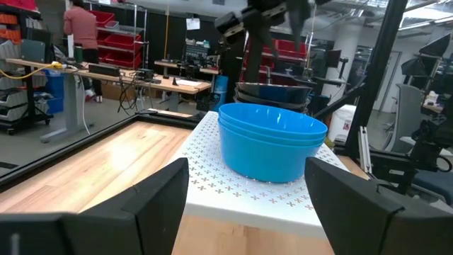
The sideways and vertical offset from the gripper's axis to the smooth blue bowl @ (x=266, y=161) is 3 centimeters right and 5 centimeters down.
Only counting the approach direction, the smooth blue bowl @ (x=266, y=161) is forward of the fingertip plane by 10 centimeters.
